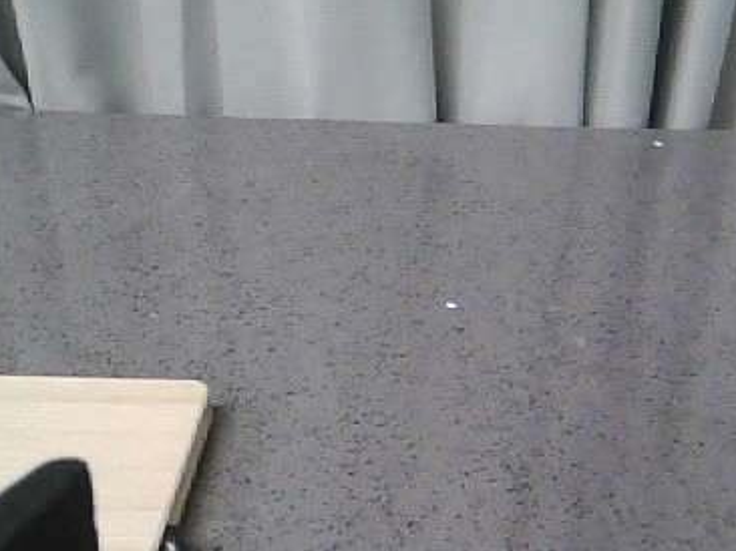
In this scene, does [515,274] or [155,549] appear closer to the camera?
[155,549]

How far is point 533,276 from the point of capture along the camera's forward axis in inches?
21.60

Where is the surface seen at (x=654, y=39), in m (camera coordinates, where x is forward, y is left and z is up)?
(0.697, -0.208, 0.172)

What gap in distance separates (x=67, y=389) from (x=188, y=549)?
0.322 ft

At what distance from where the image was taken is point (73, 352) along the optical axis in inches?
19.44

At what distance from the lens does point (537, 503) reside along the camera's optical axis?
1.309 ft

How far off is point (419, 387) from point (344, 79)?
0.32m

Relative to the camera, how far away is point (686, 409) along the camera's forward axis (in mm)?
447

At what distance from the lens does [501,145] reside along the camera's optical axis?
2.286 feet

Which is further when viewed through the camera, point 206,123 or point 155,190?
point 206,123

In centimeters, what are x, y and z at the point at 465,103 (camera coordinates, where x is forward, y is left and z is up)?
(73.4, -7.3, 12.9)

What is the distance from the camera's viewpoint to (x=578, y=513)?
394 millimetres

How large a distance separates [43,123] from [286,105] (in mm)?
170

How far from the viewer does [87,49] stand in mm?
730

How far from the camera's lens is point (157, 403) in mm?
431

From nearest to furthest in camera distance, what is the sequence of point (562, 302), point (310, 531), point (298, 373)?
1. point (310, 531)
2. point (298, 373)
3. point (562, 302)

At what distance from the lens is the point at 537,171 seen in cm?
66.2

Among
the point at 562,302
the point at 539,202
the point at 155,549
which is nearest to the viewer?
the point at 155,549

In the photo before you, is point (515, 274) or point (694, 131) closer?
point (515, 274)

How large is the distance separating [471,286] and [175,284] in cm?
15.9

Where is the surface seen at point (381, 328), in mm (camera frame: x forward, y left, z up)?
(507, -7, -27)

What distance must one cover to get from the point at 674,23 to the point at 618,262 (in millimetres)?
233

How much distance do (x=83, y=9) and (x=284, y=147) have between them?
172 mm
